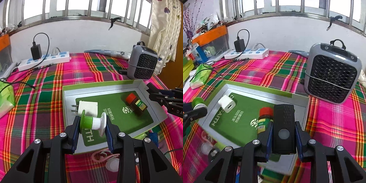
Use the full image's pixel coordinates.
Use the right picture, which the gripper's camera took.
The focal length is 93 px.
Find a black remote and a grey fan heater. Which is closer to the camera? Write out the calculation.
Black remote: at (283, 128), depth ≈ 10.6 cm
Grey fan heater: at (332, 73), depth ≈ 15.4 cm
Comparison: 10.6 < 15.4
Closer: black remote
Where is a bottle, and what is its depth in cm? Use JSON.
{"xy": [265, 118], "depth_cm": 15.6}
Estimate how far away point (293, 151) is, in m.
0.093
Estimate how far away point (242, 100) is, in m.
0.218
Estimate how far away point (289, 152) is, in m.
0.093
